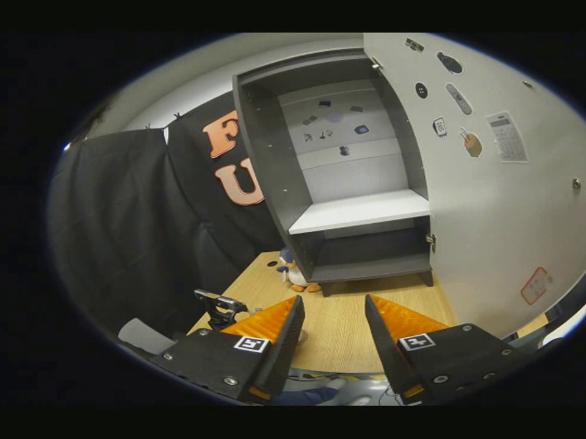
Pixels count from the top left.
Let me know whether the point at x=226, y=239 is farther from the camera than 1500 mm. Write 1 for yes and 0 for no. 0
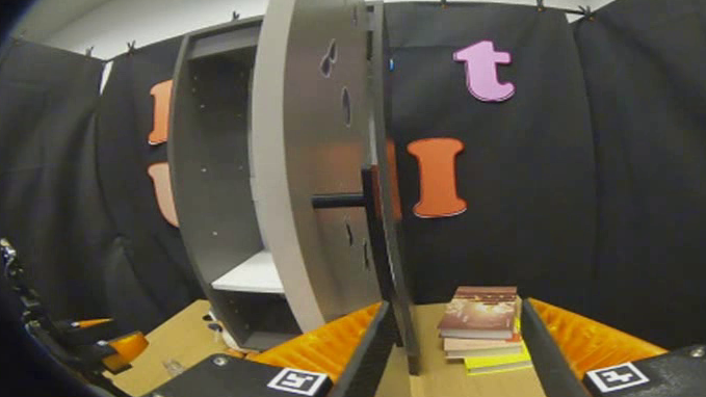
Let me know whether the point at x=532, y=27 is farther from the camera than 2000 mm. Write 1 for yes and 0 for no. 0
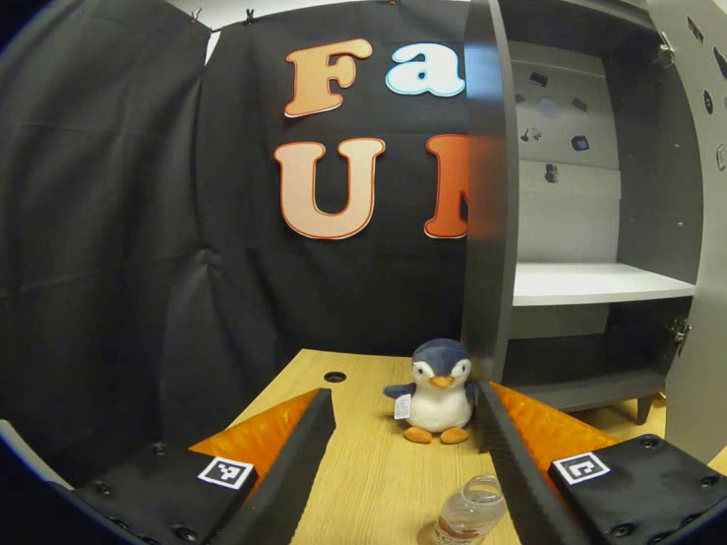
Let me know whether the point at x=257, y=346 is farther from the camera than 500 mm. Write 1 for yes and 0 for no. 1
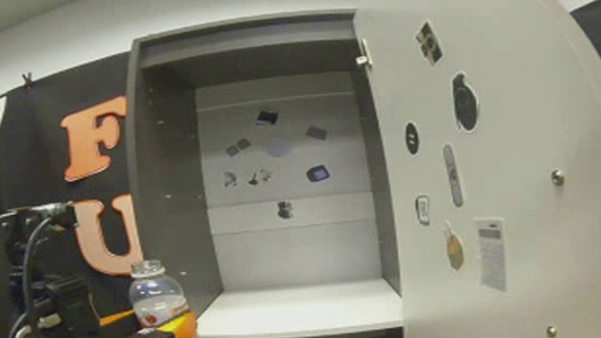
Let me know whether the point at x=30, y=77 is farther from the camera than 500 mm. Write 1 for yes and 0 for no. 1
